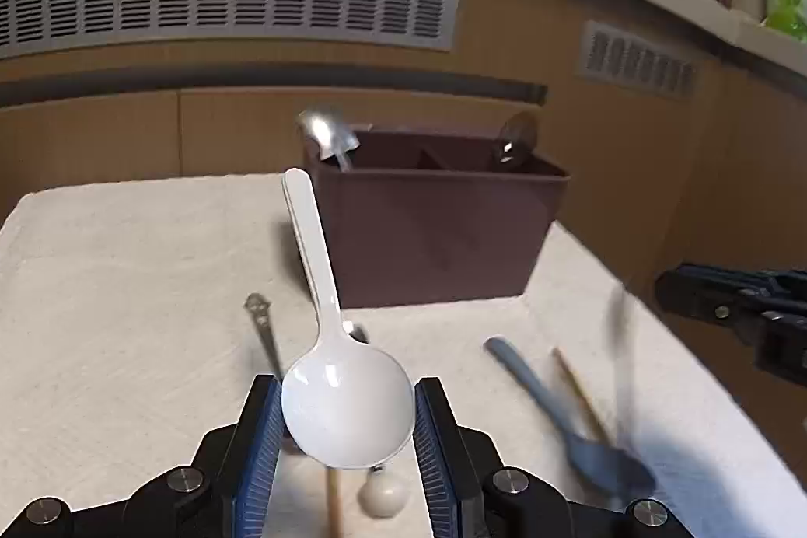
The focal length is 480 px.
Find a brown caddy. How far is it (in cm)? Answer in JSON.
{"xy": [445, 235], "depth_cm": 31.2}
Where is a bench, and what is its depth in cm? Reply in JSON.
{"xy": [95, 328], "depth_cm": 28.2}
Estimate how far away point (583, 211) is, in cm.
67.8
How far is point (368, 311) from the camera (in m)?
0.332
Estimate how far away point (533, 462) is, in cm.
23.3
